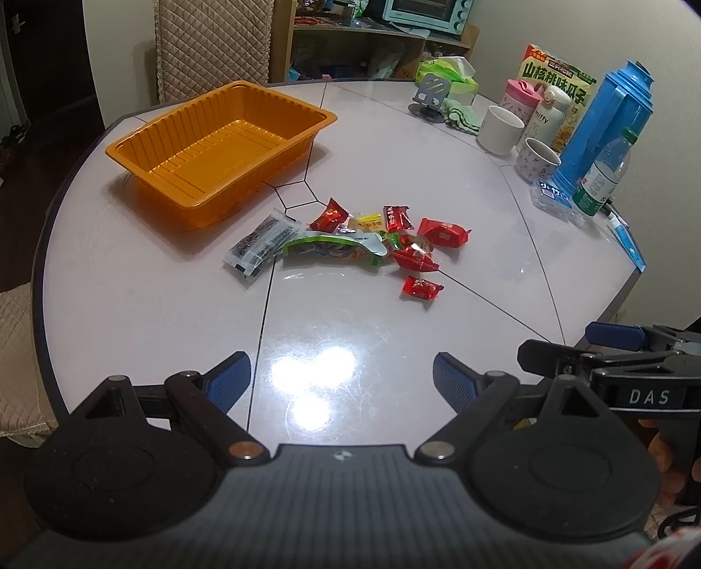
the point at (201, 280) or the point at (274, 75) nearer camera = The point at (201, 280).
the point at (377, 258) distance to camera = 37 cm.
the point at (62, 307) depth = 27 cm.
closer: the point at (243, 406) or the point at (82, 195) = The point at (243, 406).
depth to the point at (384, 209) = 44 cm.
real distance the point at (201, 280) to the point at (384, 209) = 25 cm.
